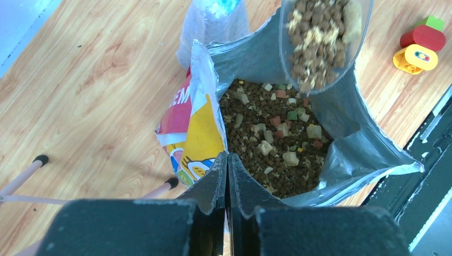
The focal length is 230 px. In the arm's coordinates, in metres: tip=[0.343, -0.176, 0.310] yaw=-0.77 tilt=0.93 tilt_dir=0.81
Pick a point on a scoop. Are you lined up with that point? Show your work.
Scoop: at (319, 37)
Spot straight below the gripper: (231, 145)
Offset right in the image ≈ 0.061 m
Offset up in the image ≈ 0.080 m
Image right, in the arm's axes = (cos(yaw), sin(yaw)) = (cos(-0.77), sin(-0.77)) = (0.718, -0.696)
Image up, in the arm's axes = (-sin(yaw), cos(yaw)) = (0.696, 0.718)
Move = offset right × image right + offset up × image up = 0.061 × (0.718, -0.696) + 0.080 × (0.696, 0.718) = (0.099, 0.015) m
Goal = tip + move = (0.343, -0.176) + (0.099, 0.015) = (0.442, -0.161) m
Length of the move = √(0.099² + 0.015²) = 0.100 m
Lined up (within 0.02 m)? 0.100 ≥ 0.02, so no
